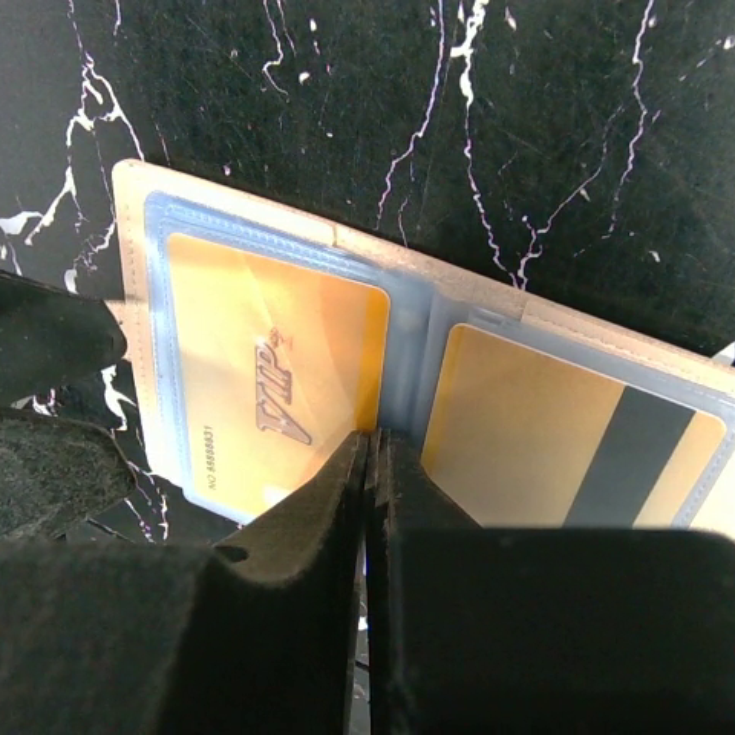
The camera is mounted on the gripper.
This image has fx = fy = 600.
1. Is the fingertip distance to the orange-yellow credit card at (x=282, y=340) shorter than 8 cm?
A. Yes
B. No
A.
